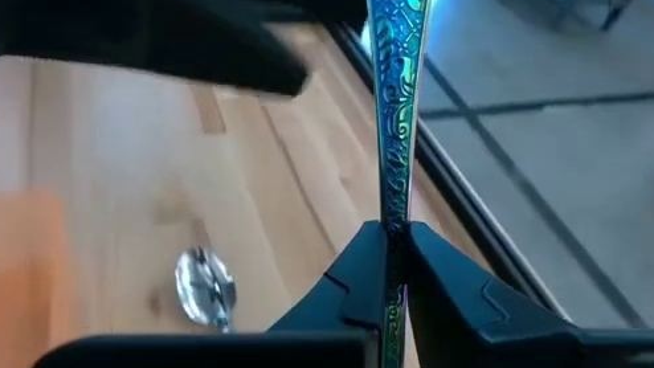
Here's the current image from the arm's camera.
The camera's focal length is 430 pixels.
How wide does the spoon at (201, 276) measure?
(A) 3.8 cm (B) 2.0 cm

A

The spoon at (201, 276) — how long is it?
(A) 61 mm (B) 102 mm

A

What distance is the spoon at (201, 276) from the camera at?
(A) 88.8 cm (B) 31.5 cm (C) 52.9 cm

B

